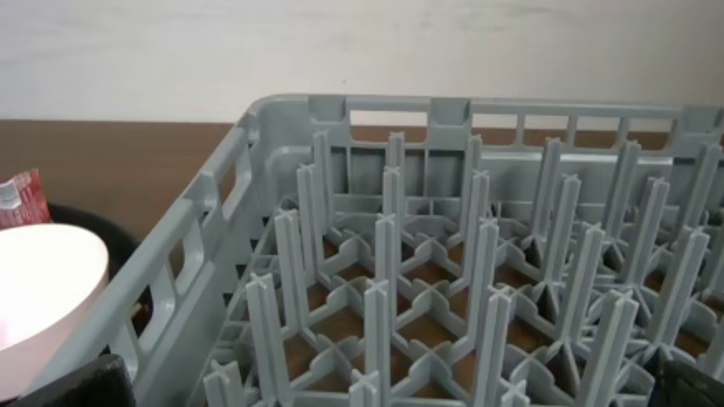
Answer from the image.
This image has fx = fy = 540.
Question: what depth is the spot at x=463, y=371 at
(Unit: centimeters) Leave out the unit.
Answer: 30.5

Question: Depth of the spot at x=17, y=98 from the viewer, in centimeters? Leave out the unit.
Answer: 65.7

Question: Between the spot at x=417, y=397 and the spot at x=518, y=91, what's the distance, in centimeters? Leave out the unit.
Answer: 42.5

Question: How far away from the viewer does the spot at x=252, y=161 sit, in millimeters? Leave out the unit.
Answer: 390

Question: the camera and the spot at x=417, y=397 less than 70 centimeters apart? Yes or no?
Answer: Yes.

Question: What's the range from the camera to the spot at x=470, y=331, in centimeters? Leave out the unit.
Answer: 32.0

